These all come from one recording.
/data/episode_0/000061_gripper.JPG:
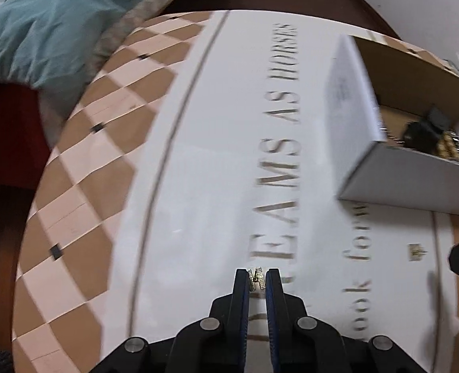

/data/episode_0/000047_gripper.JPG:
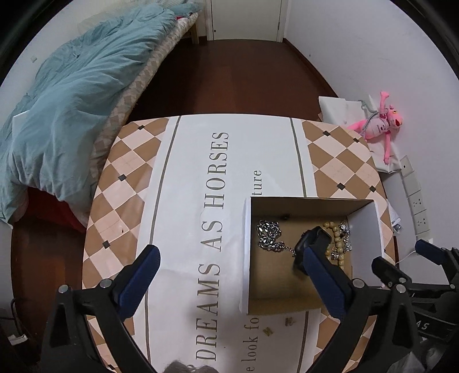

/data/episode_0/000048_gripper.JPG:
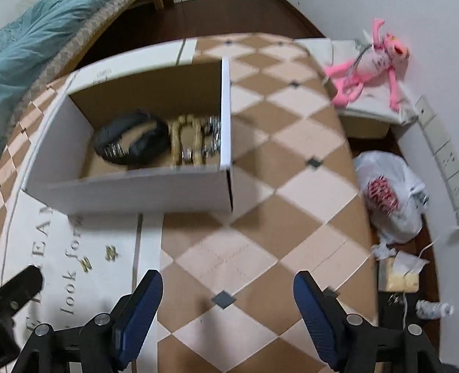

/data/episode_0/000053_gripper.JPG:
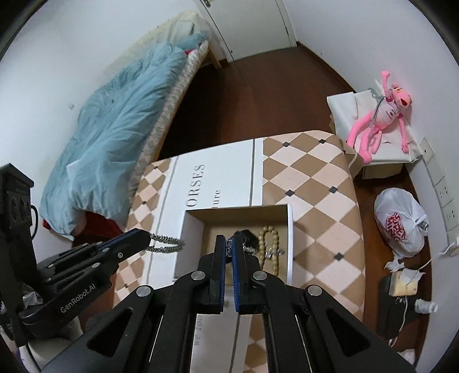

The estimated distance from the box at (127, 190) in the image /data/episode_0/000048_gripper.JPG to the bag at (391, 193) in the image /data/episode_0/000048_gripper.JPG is 56.5 centimeters.
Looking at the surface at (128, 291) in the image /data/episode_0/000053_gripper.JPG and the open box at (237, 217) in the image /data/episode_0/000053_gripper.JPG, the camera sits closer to the open box at (237, 217) in the image /data/episode_0/000053_gripper.JPG.
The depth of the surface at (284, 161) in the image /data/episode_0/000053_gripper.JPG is 34.7 centimeters.
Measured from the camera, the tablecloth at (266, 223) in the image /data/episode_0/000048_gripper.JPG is 18.1 centimeters away.
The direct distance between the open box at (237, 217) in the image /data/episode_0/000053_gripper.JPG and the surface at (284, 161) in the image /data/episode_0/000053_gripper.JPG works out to 15.4 centimeters.
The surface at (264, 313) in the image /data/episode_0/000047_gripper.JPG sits 13.5 centimeters from the camera.
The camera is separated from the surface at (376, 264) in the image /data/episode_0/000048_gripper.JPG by 53.2 centimeters.
